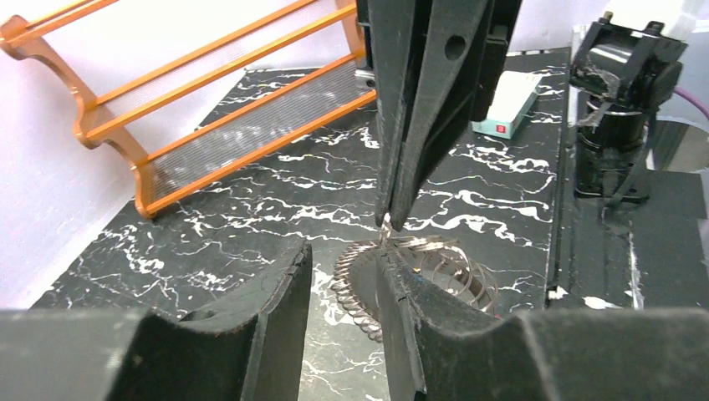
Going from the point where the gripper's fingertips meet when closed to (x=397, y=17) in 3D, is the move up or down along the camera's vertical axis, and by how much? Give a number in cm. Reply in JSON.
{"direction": "up", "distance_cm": 9.2}

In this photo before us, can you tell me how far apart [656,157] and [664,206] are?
8.0 cm

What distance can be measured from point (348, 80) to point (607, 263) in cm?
54.7

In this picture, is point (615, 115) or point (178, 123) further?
point (178, 123)

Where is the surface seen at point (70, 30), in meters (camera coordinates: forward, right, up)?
(0.585, -0.454, 0.285)

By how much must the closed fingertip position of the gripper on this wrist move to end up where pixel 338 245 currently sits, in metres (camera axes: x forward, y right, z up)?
(0.318, -0.010, -0.035)

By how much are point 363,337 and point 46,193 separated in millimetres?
572

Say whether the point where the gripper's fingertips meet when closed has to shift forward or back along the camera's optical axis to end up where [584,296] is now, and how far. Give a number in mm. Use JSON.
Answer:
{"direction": "forward", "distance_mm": 195}

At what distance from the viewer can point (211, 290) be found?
479mm

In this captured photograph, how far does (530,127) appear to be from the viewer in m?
0.51

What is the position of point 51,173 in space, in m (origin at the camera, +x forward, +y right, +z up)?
(0.588, -0.488, 0.051)

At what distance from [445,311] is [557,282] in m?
0.35

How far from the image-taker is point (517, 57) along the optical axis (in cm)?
62.7

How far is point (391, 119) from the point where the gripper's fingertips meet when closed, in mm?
58

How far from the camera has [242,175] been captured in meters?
0.63

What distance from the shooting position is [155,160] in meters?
0.72

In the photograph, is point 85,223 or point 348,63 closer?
point 85,223

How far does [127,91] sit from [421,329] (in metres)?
0.72

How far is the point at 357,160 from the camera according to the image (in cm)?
56.7

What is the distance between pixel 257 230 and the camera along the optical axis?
52.7 cm

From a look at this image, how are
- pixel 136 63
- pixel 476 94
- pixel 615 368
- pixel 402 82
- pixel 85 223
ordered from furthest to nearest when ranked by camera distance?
pixel 136 63, pixel 85 223, pixel 476 94, pixel 402 82, pixel 615 368

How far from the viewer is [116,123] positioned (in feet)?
1.77

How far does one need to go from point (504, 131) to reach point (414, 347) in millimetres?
495

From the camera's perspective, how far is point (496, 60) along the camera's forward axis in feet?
0.56

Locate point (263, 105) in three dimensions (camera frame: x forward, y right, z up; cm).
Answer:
(74.3, -17.3, 20.3)

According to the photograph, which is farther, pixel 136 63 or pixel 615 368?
pixel 136 63

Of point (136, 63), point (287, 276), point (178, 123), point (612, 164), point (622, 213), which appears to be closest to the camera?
point (287, 276)
